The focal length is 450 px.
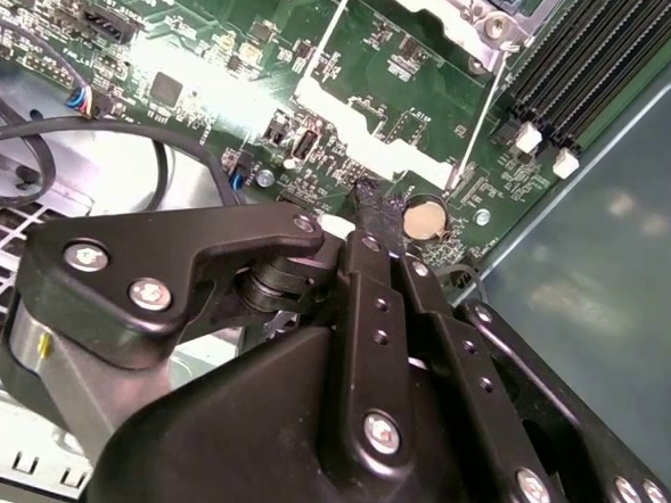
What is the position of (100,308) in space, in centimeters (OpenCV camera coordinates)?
(-3.4, 0.8, 6.5)

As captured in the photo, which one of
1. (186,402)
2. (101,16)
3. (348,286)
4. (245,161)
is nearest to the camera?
(186,402)

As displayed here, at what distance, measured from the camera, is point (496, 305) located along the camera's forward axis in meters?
0.20

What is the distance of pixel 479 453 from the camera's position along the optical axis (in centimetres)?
7.1

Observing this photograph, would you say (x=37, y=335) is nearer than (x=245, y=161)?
Yes

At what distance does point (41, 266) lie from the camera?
0.07 m

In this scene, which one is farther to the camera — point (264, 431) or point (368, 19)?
point (368, 19)

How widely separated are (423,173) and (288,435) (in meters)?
0.11

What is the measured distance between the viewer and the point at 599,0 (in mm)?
160

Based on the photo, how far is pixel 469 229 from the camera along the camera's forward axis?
21.4cm

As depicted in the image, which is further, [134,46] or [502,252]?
[502,252]

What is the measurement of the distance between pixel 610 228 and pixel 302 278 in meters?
0.12

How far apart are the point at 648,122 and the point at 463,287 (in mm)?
101

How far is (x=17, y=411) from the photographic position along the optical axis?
0.16 m

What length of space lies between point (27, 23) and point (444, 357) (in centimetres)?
18.9

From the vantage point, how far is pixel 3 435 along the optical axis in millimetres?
168

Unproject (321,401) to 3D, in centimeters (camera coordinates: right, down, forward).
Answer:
(-0.2, 2.4, 7.2)

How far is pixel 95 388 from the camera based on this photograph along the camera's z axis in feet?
0.21

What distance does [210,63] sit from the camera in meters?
0.17

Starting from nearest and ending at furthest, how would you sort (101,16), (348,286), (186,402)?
(186,402) < (348,286) < (101,16)

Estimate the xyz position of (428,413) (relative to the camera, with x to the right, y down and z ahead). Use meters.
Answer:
(0.017, 0.030, 0.082)

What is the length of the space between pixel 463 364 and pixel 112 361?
0.06 m

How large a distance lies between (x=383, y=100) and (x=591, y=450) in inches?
5.53
